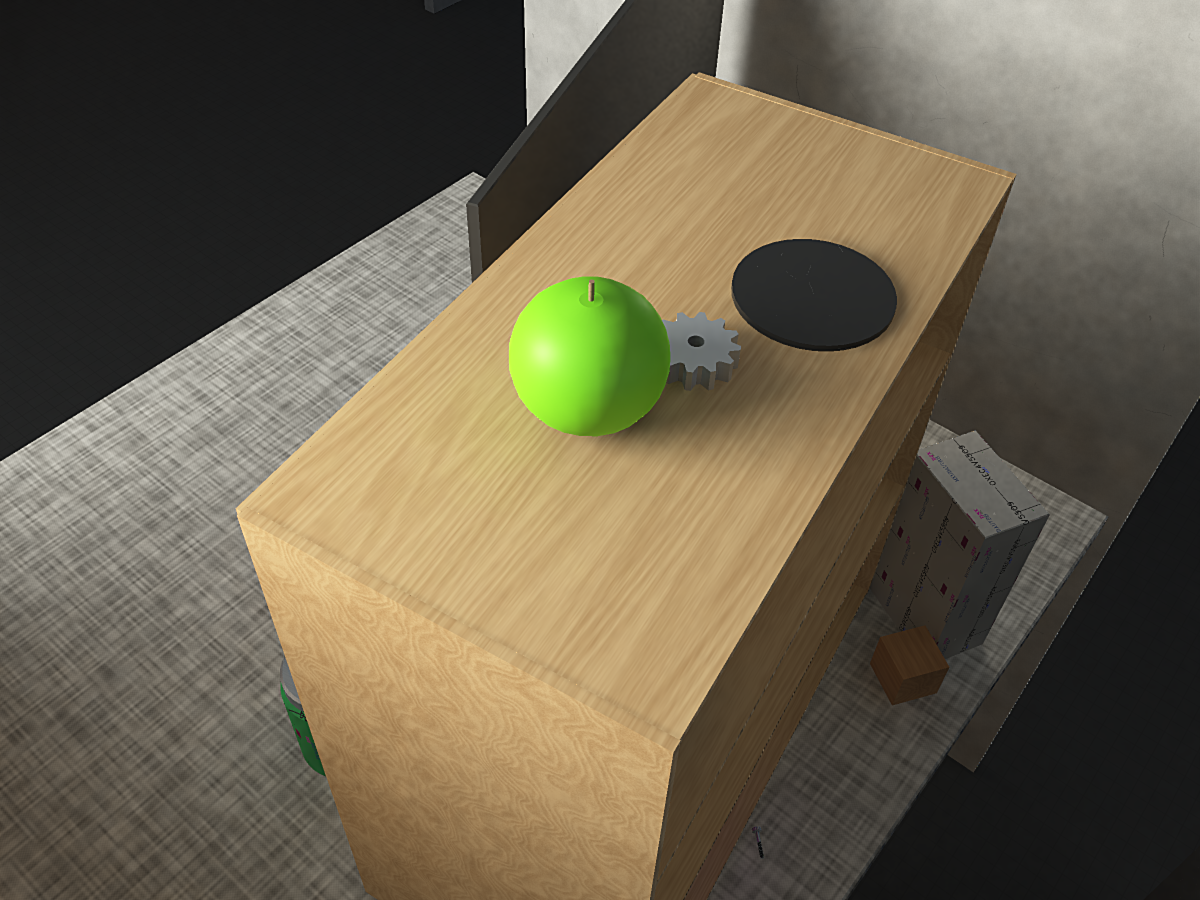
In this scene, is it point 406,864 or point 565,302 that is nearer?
point 565,302

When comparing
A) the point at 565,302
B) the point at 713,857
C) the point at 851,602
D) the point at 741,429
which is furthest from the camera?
the point at 851,602

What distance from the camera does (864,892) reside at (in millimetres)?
1525

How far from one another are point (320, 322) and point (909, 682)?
2.347ft

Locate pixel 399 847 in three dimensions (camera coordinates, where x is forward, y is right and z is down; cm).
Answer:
(69.6, -12.4, 24.6)

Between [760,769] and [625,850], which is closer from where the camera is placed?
[625,850]

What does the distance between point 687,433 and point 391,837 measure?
33.8cm

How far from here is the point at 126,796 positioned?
2.822 feet

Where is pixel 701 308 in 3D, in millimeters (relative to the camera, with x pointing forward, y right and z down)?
(592, 53, -74)

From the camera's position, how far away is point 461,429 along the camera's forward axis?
0.530 metres

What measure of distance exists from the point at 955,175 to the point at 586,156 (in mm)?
280

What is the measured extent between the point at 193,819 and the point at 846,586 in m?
0.519

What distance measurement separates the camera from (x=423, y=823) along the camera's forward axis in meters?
0.639

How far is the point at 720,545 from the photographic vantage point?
0.488 meters

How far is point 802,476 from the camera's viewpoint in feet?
1.692

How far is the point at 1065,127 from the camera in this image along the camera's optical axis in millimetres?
1000

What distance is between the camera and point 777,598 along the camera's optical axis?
644 mm

